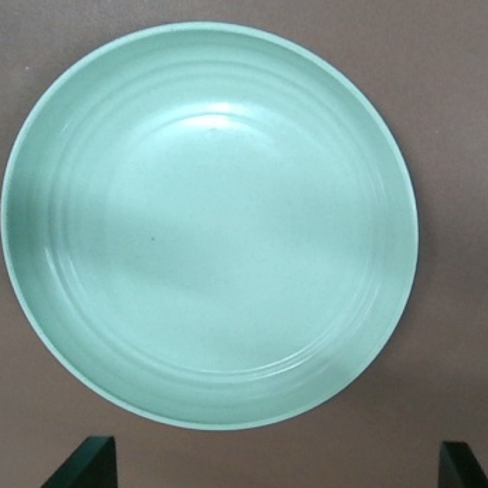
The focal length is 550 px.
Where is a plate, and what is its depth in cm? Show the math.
Location: (210, 222)
Opposite edges: (2, 225), (416, 225)
Size in pixels = 416 - 2 = 414 px
True size ≈ 19.7 cm
Distance from the camera = focal length * true size / size in pixels = 550 * 19.7 / 414 = 26.2 cm
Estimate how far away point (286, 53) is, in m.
0.243
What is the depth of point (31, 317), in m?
0.269
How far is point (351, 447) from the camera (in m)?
0.323
